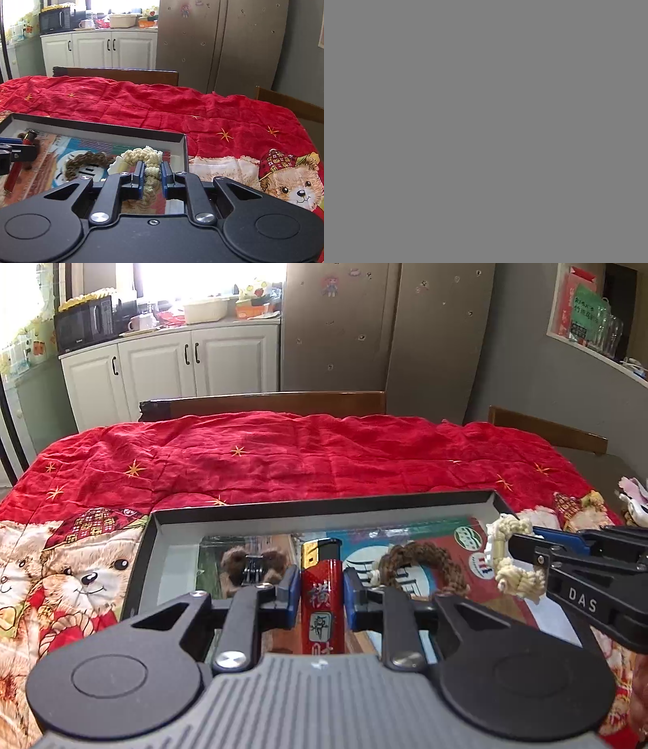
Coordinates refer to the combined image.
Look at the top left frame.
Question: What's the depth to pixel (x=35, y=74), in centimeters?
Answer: 169.5 cm

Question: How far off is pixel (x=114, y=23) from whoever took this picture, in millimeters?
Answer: 1434 mm

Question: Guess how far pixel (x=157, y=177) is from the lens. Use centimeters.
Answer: 13.7 cm

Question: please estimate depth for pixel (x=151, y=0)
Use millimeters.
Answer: 1543 mm

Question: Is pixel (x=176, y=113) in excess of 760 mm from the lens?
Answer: Nope

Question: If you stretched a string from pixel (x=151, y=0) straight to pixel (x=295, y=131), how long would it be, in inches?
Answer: 74.8 in

